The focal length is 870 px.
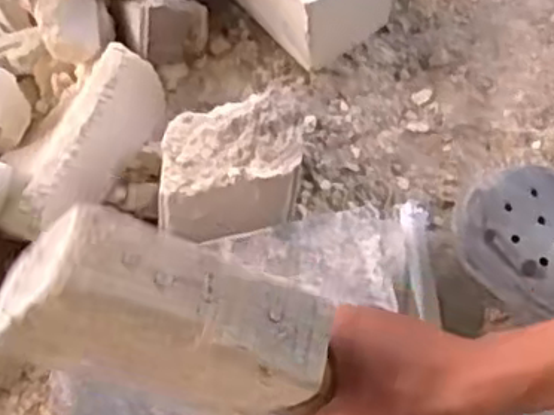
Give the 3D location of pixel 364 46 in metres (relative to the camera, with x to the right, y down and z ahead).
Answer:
(0.082, -0.151, 0.808)

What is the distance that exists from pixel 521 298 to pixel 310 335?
251 mm

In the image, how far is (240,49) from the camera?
2.681ft

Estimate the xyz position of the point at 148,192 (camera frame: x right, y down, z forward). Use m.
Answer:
(-0.106, -0.013, 0.739)

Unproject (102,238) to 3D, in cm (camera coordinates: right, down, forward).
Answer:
(-7.6, 1.3, 39.5)

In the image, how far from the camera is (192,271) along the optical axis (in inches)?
16.18

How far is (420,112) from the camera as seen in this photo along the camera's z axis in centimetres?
76.1

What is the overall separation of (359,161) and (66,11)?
28.0 cm

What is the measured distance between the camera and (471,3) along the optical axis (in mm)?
797

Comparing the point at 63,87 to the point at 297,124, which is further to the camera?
the point at 63,87

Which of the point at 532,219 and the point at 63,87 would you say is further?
the point at 63,87

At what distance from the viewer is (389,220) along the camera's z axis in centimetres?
70.4

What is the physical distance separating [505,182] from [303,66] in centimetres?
23.9

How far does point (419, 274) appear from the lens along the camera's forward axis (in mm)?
666

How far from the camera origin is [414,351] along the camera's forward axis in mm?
459

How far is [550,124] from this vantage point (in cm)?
73.7

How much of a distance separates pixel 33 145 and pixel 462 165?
364 mm

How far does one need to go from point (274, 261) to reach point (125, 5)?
0.293m

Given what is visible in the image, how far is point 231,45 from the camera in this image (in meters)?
0.817

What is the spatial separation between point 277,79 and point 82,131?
0.196 metres
